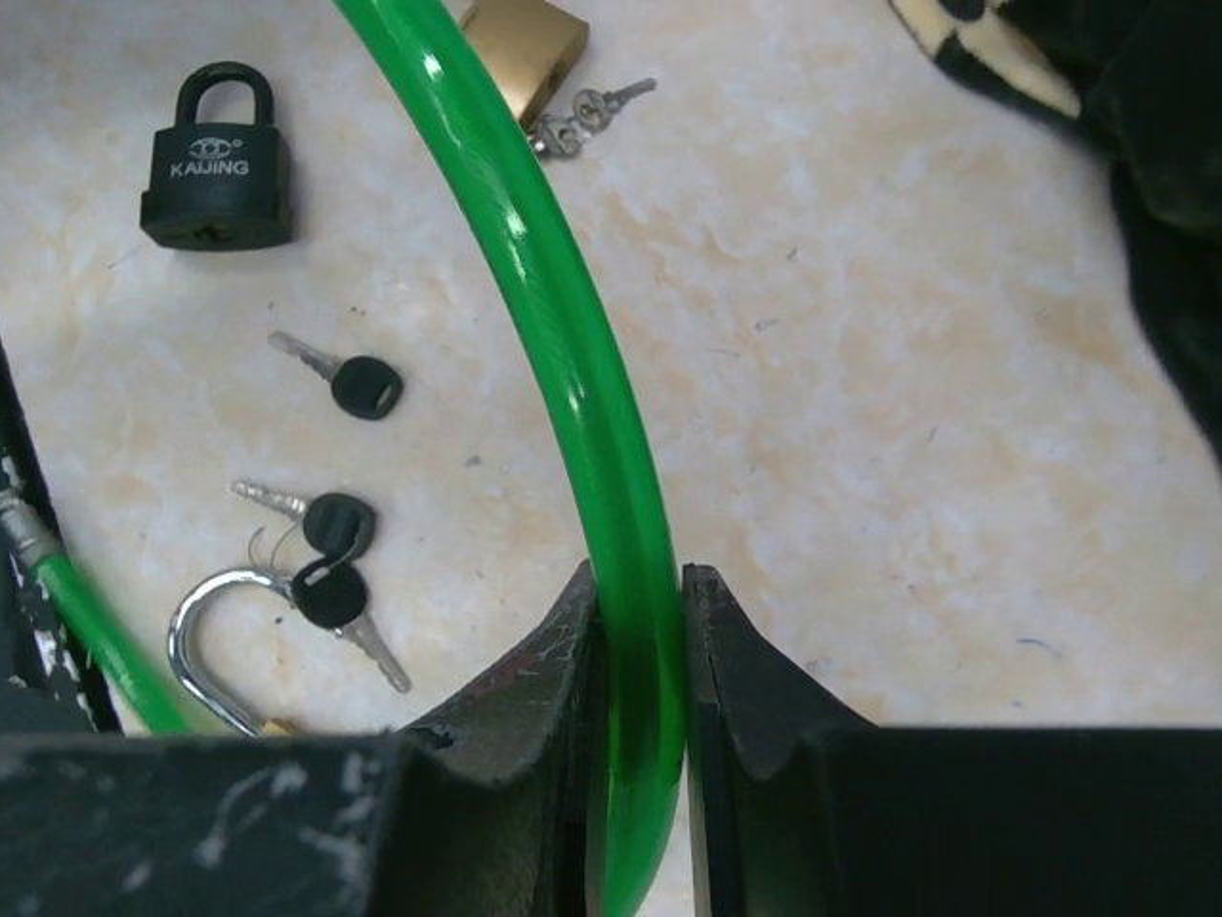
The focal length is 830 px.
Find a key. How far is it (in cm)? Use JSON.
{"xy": [367, 383], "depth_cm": 35.2}
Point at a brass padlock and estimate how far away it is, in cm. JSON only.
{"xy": [529, 37], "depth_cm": 38.0}
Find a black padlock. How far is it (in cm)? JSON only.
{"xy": [216, 201], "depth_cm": 34.1}
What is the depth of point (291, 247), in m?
0.368
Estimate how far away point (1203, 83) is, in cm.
30.9
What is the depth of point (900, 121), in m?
0.408
